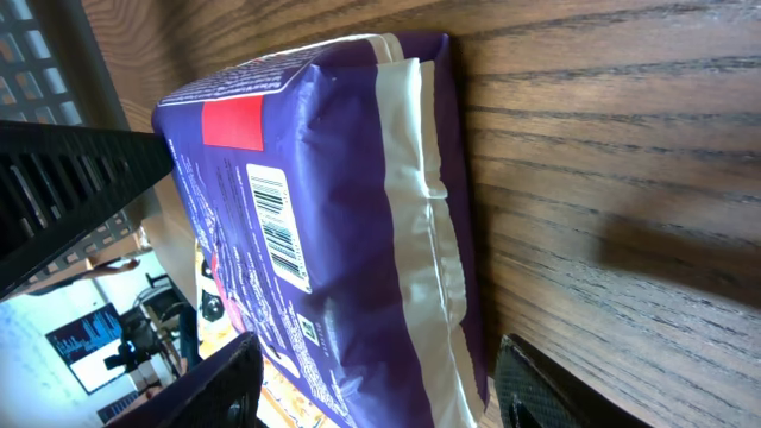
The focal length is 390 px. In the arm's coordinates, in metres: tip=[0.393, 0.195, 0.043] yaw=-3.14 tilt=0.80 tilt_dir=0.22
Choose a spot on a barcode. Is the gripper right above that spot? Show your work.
Barcode: pixel (274, 222)
Going straight down, the gripper lands at: (422, 316)
Gap right in the image: about -0.035 m
Gap up in the image: about 0.023 m
Image right, in the arm's axes = (cos(yaw), sin(yaw)) = (cos(-3.14), sin(-3.14)) = (-1.000, -0.002)
Image up, in the arm's axes = (-sin(yaw), cos(yaw)) = (0.002, -1.000)
Move = gap right * image right + gap up * image up = -0.035 * (-1.000, -0.002) + 0.023 * (0.002, -1.000) = (0.035, -0.023) m
Target = tip + move = (0.393, 0.195) + (0.035, -0.023) = (0.428, 0.172) m
Distance to move = sqrt(0.035^2 + (-0.023)^2) = 0.042 m
Lined up (within 0.02 m)? 0.042 >= 0.02, so no
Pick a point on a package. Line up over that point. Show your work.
Package: pixel (333, 249)
Going straight down, the gripper lands at: (422, 316)
Gap right in the image: about -0.015 m
Gap up in the image: about 0.024 m
Image right, in the arm's axes = (cos(yaw), sin(yaw)) = (cos(-3.14), sin(-3.14)) = (-1.000, -0.002)
Image up, in the arm's axes = (-sin(yaw), cos(yaw)) = (0.002, -1.000)
Move = gap right * image right + gap up * image up = -0.015 * (-1.000, -0.002) + 0.024 * (0.002, -1.000) = (0.015, -0.024) m
Target = tip + move = (0.393, 0.195) + (0.015, -0.024) = (0.408, 0.171) m
Distance to move = sqrt(0.015^2 + (-0.024)^2) = 0.028 m
Lined up already (within 0.02 m)? 0.028 >= 0.02, so no
